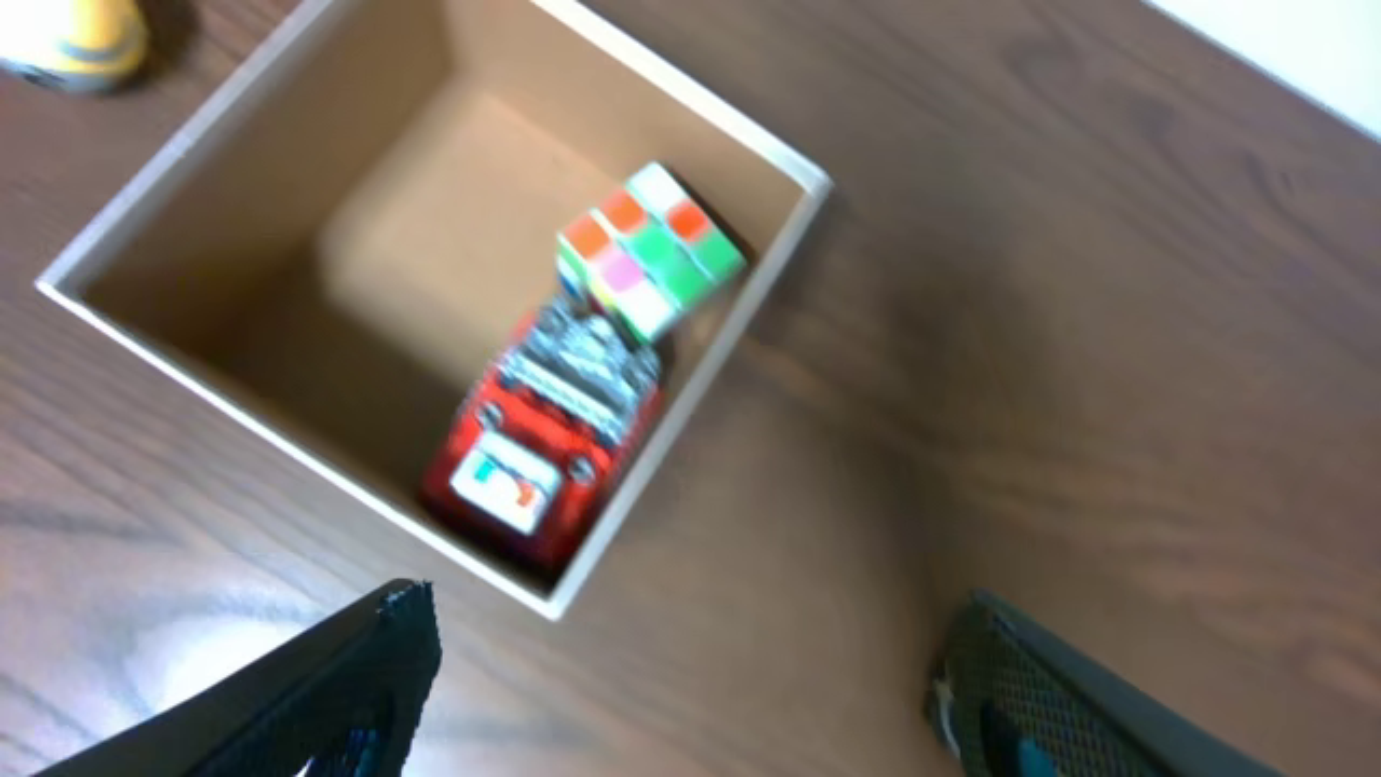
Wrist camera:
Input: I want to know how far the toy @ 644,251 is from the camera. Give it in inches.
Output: 11.4 inches
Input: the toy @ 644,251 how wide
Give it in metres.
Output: 0.060 metres
